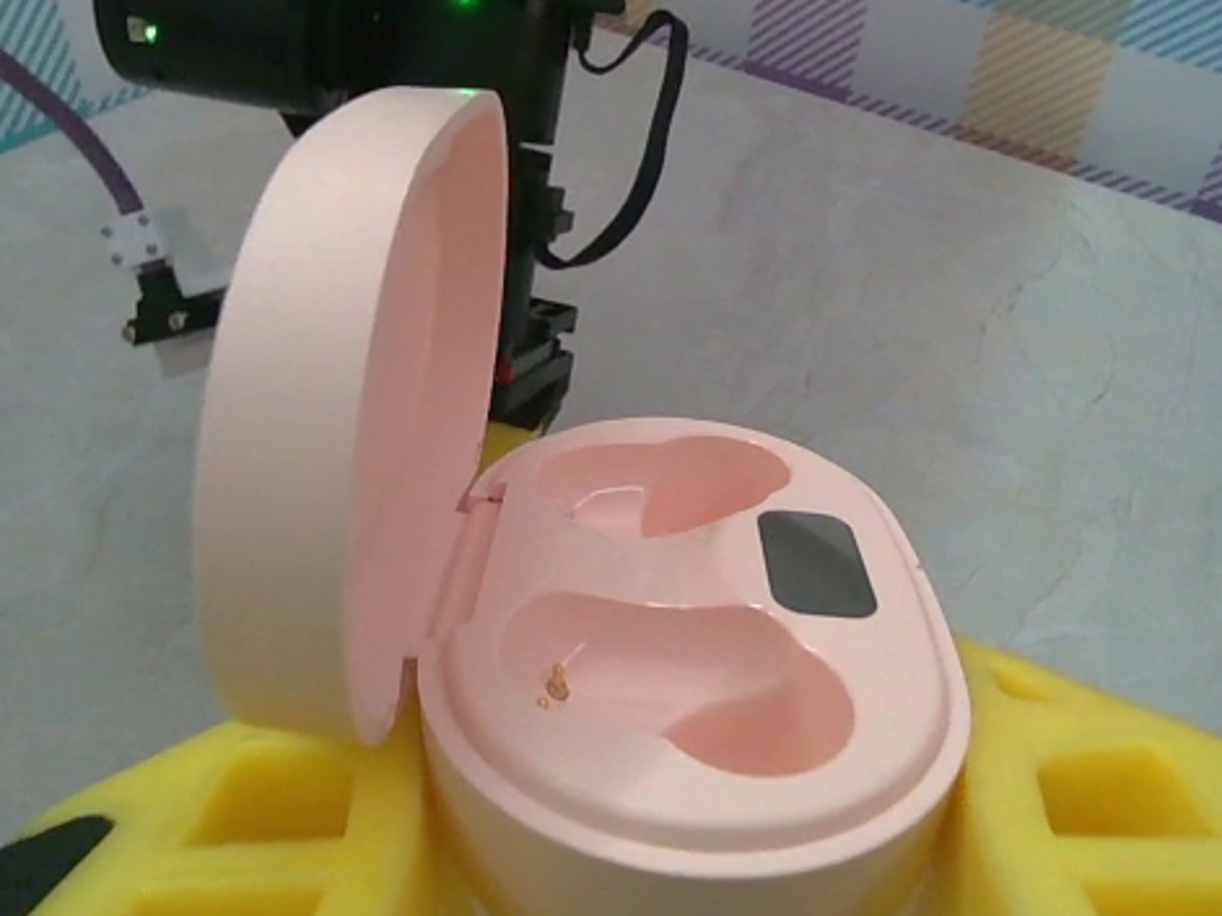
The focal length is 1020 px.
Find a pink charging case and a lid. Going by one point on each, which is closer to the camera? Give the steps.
Pink charging case: pixel (668, 639), depth ≈ 7.6 cm
Lid: pixel (356, 336), depth ≈ 5.4 cm
Compare the depths: 5.4 < 7.6
Answer: lid
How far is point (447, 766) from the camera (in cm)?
6.3
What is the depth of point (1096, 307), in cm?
56.6
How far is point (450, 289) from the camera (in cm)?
9.4
